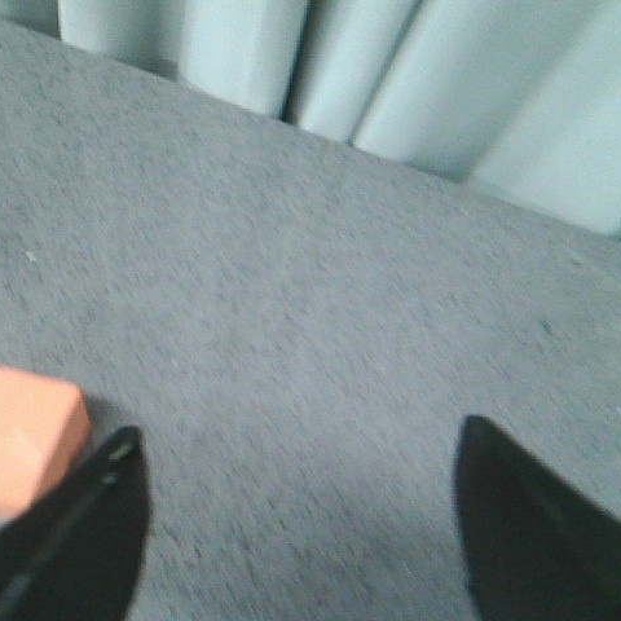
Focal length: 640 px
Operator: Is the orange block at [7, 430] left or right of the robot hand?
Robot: left
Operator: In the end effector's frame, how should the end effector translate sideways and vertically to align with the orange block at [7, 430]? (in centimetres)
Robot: 13.8 cm left, 9.0 cm down
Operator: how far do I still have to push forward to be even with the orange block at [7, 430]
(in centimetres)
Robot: roughly 15.5 cm
